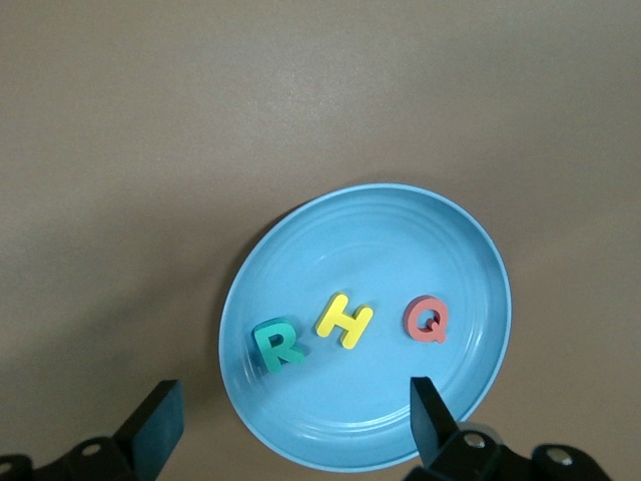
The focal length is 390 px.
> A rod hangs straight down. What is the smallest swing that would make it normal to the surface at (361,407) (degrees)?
3
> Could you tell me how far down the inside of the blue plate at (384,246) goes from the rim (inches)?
0.9
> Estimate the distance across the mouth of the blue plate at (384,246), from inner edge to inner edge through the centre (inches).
7.5
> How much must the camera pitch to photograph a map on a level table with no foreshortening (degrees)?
16
